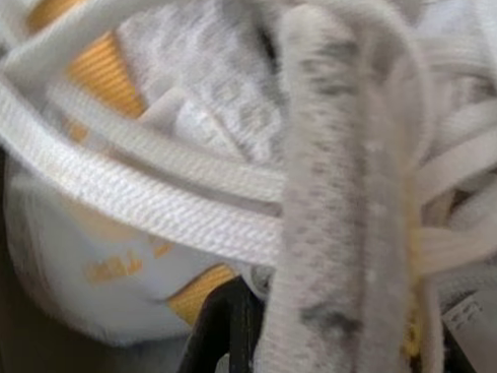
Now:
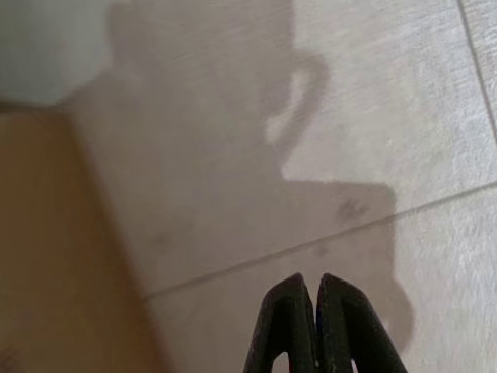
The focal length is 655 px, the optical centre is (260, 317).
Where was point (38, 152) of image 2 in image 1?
out of view
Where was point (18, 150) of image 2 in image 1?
out of view
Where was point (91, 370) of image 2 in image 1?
out of view
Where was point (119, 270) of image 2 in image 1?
out of view
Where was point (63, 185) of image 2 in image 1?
out of view
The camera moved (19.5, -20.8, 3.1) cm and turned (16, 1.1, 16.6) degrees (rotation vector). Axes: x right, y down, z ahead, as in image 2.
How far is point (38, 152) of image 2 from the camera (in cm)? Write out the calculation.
In image 1: out of view, so can't triangulate
Depth by eye ≈ 23.7 cm
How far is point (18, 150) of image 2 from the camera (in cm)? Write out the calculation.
In image 1: out of view, so can't triangulate
Depth by eye ≈ 23.6 cm
